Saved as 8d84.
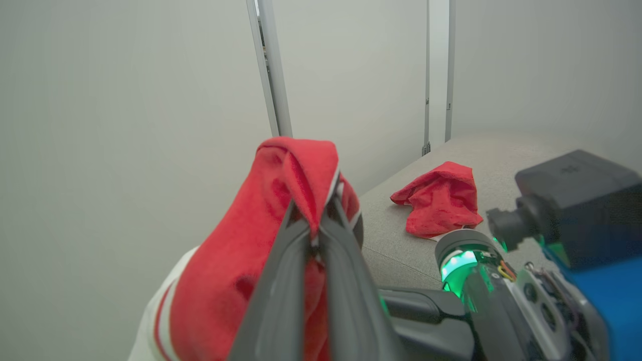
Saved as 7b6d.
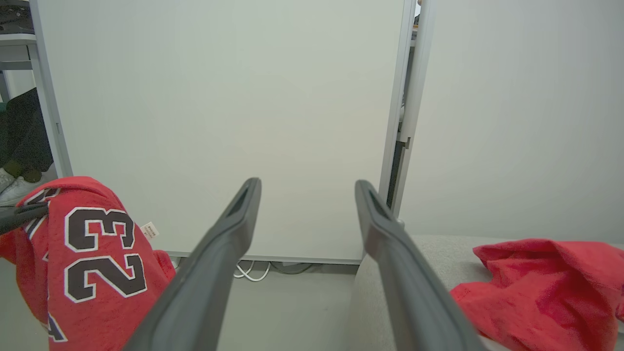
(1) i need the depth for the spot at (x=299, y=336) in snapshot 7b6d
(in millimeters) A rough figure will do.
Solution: 624 mm.
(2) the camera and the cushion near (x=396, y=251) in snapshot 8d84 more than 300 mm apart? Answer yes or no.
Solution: Yes.
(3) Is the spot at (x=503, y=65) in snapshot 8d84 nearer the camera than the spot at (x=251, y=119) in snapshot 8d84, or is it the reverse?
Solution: The spot at (x=251, y=119) in snapshot 8d84.
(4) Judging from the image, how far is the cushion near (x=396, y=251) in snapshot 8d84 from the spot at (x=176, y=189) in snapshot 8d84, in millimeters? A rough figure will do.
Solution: 509 mm.
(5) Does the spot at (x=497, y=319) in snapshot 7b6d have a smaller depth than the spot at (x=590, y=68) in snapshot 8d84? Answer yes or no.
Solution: Yes.
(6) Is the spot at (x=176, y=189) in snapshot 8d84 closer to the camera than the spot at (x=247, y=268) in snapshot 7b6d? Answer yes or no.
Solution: Yes.
